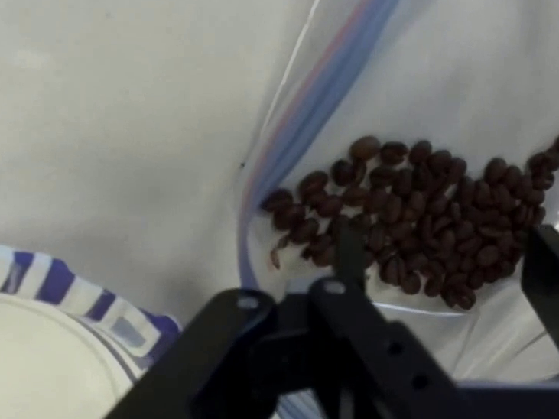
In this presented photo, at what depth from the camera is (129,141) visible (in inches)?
6.38

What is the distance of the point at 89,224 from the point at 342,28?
0.094 meters

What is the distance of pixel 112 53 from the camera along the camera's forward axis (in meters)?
0.152

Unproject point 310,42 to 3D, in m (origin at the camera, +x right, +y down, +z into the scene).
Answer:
(0.009, -0.050, 0.168)

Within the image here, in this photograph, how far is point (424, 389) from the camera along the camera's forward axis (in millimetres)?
84

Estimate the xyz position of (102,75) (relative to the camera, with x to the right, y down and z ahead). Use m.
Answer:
(-0.046, -0.035, 0.153)

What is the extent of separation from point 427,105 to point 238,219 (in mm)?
76

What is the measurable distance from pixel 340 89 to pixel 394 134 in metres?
0.027

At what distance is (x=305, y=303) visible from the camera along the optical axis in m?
0.126

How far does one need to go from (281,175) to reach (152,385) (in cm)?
9.7

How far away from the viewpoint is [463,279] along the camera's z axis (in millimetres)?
220

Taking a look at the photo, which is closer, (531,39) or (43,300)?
(43,300)

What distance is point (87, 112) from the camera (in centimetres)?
15.6

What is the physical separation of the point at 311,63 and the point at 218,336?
96 mm

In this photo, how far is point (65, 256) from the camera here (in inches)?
6.62

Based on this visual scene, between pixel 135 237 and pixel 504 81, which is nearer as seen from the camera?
pixel 135 237

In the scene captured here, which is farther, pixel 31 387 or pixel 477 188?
pixel 477 188

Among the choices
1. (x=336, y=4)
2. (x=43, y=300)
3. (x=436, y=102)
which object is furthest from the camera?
(x=436, y=102)

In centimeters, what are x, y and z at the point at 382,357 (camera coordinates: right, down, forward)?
(1.7, 2.4, 9.2)

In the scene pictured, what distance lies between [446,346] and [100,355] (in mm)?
139

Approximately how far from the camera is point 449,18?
180 millimetres

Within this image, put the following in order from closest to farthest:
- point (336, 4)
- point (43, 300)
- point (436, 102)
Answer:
point (43, 300), point (336, 4), point (436, 102)

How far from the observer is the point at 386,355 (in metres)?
0.092
